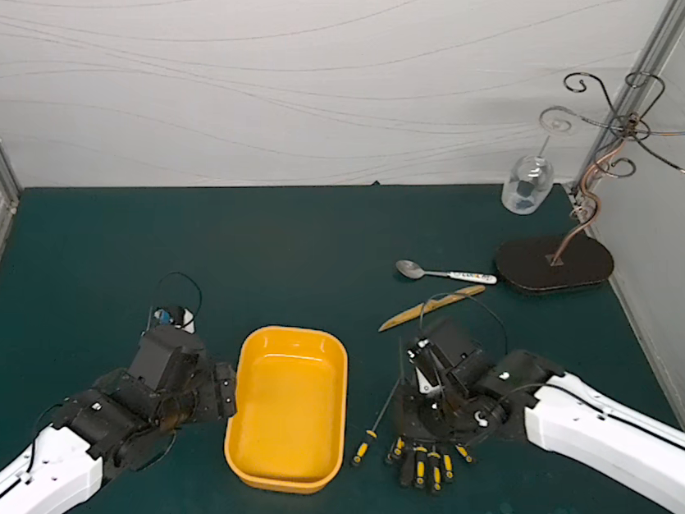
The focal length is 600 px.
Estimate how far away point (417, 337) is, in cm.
67.0
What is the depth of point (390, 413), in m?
0.92
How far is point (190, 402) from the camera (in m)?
0.71
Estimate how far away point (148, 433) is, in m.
0.59
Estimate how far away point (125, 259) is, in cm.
109.9
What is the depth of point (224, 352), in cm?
92.0
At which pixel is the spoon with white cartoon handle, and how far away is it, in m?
(403, 267), 1.095 m
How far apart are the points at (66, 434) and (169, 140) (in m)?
0.75
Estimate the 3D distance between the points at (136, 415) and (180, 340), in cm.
8.9
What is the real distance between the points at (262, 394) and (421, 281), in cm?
36.0
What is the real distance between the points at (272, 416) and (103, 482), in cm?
39.9
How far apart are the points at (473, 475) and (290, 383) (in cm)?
29.8
